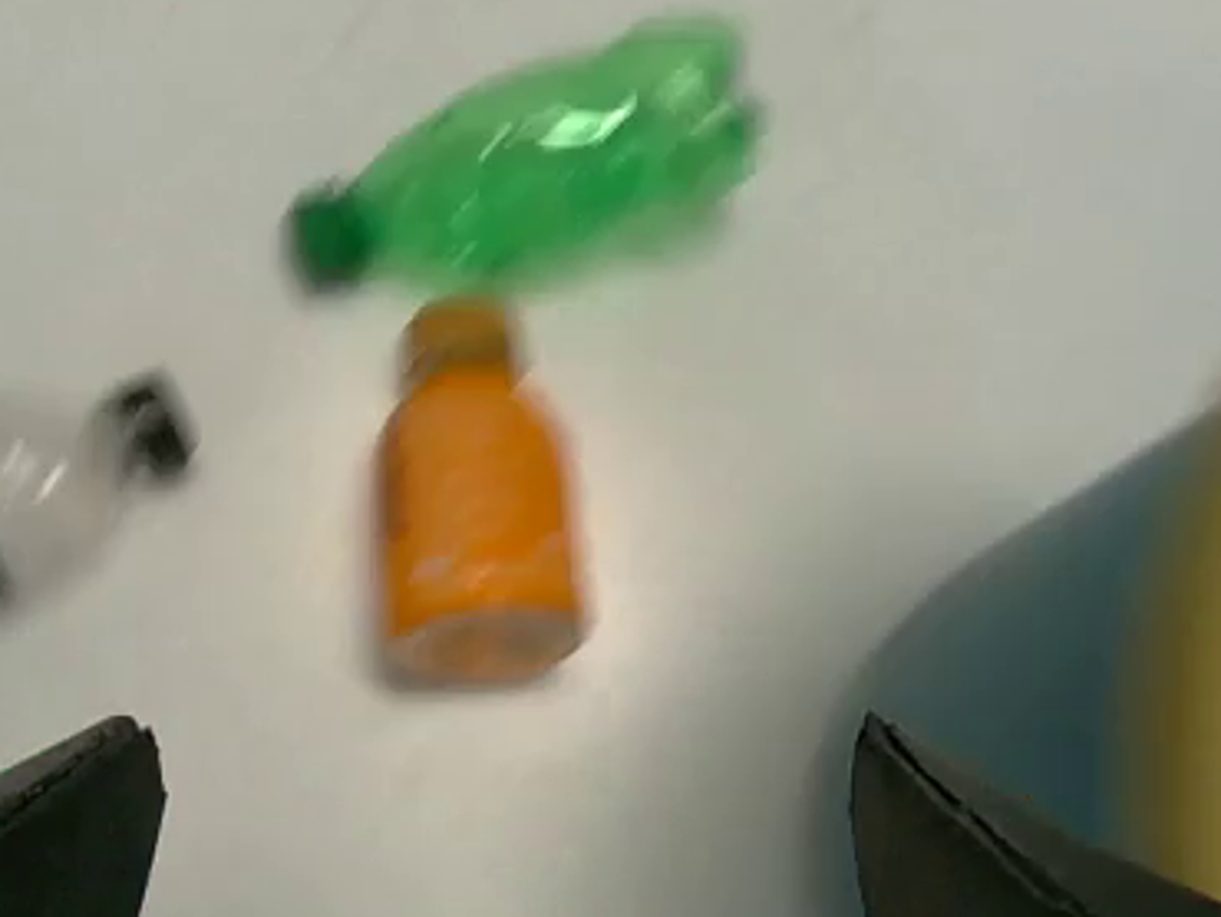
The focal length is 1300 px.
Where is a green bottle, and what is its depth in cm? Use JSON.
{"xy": [598, 153], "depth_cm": 42.0}
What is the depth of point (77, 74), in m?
0.45
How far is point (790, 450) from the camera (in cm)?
45.9
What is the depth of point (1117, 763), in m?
0.21
